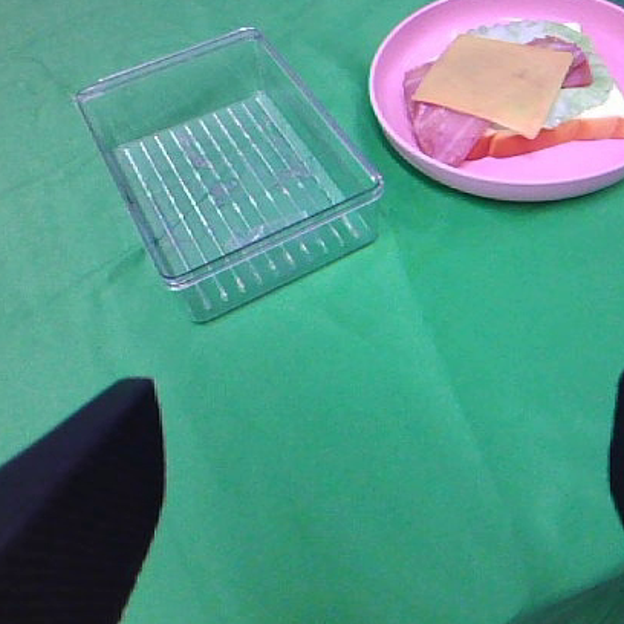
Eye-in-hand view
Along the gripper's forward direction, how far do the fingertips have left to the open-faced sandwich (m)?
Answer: 0.399 m
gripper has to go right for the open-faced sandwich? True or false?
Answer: true
